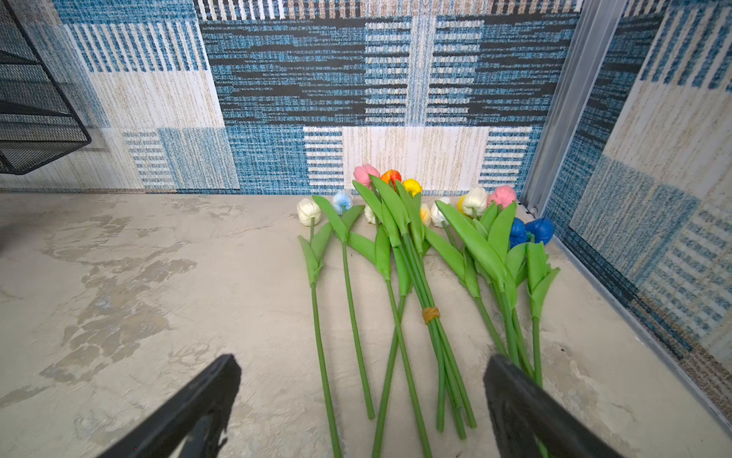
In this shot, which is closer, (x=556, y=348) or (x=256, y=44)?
(x=556, y=348)

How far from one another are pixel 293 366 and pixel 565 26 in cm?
53.3

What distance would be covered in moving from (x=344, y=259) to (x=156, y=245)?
0.27m

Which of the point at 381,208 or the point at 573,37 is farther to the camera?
the point at 573,37

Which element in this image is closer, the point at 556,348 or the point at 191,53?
the point at 556,348

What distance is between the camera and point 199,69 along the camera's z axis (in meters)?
0.42

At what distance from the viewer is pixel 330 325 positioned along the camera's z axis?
9.89 inches

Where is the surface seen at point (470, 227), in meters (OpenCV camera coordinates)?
(0.116, 0.002, 0.275)

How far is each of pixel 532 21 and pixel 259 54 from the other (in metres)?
0.41

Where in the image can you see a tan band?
[431,313]

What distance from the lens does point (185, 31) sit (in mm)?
393

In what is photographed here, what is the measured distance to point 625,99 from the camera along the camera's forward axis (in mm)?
321

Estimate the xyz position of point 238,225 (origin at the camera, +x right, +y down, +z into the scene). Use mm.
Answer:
(-189, 0, 393)

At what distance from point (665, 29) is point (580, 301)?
0.29m

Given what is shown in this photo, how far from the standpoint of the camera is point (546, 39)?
374 mm

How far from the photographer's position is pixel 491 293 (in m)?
0.28

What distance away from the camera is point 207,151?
0.48m

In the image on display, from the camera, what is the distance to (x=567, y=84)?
381mm
